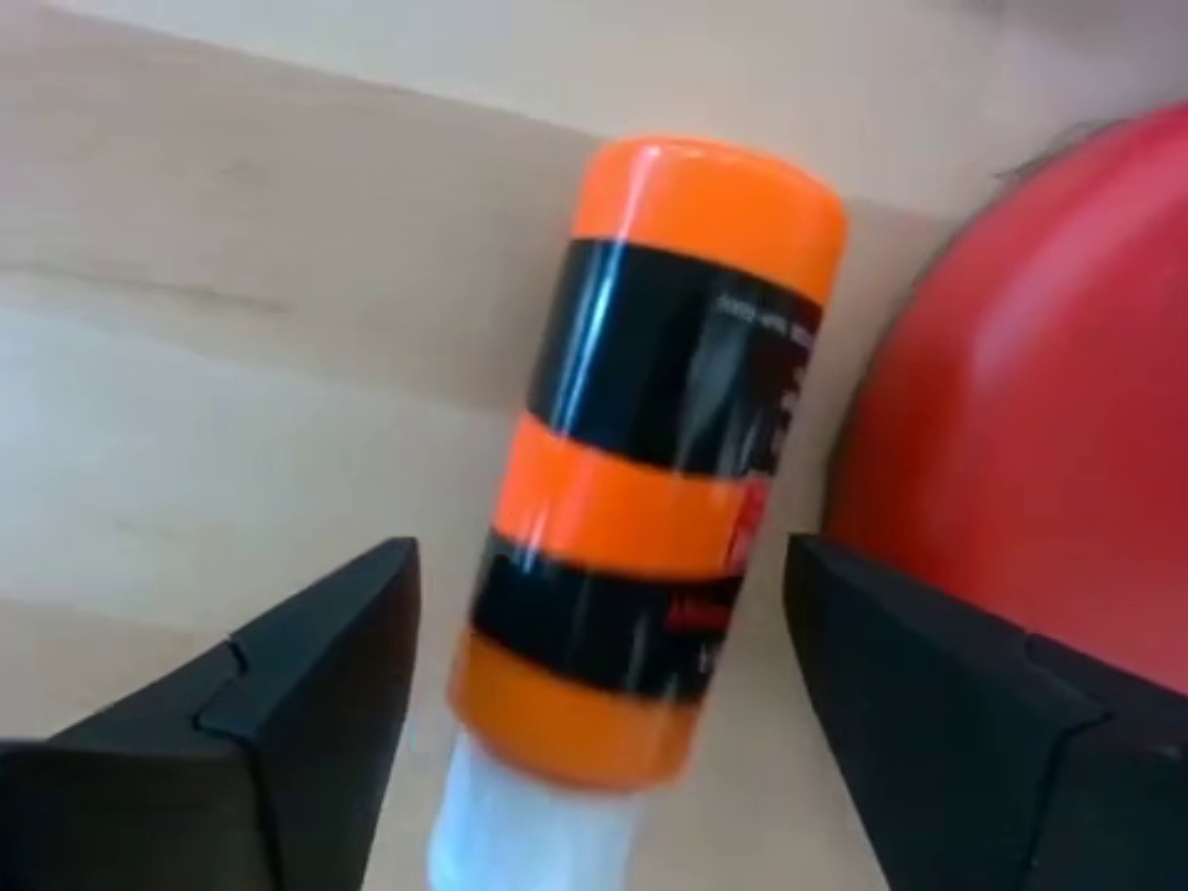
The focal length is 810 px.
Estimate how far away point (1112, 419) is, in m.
0.101
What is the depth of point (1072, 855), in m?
0.059
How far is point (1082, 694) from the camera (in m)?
0.064
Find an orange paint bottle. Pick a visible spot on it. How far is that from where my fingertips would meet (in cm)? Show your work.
Where the fingertips would meet: at (624, 576), depth ≈ 10.9 cm
Orange paint bottle: at (654, 446), depth ≈ 8.8 cm
Ahead = object depth - fingertip depth = 8.8 - 10.9 = -2.1 cm
Right of the fingertips ≈ 0.1 cm
Down from the fingertips ≈ -1.8 cm
Distance = sqrt(ahead^2 + right^2 + down^2) = sqrt((-2.1)^2 + 0.1^2 + (-1.8)^2) = 2.8 cm
